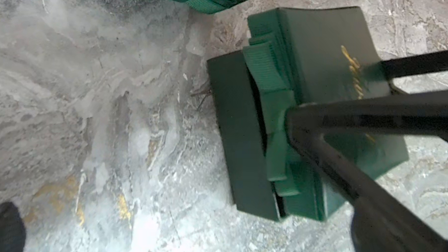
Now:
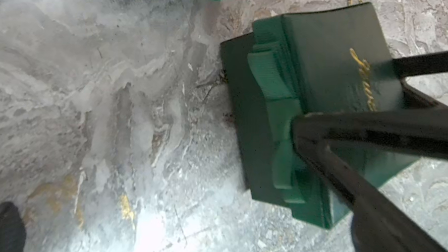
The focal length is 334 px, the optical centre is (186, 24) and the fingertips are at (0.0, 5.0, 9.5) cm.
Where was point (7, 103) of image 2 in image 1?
[15, 109]
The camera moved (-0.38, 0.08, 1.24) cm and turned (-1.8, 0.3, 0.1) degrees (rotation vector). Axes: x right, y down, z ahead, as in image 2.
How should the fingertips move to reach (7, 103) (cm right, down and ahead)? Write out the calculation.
Match in image 1: (15, 109)
Lens distortion: small
With the camera's turn undone = (15, 109) rotated by (1.8, -0.3, -0.1) degrees = (14, 98)
Disparity in x = 14 - 7 = 7 px, too small to triangulate
Estimated depth ~ 12.9 cm
Right of the camera ~ -6.9 cm
Down from the camera ~ 2.8 cm
From the fingertips = (right, down, depth) - fingertips = (-6.9, 2.8, 12.9) - (0.0, 5.0, 9.5) = (-6.9, -2.2, 3.4) cm
If I closed now, would that point be between the fingertips? no
